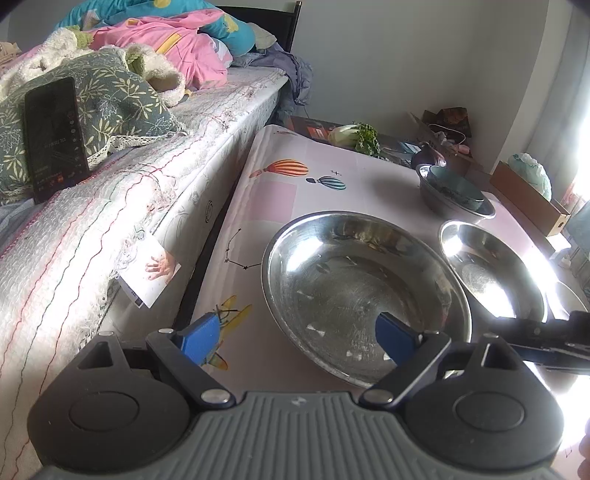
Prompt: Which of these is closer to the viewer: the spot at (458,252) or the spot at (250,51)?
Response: spot at (458,252)

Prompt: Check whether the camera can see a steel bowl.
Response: Yep.

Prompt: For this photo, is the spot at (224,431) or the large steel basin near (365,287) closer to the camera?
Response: spot at (224,431)

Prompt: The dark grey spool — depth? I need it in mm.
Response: Not visible.

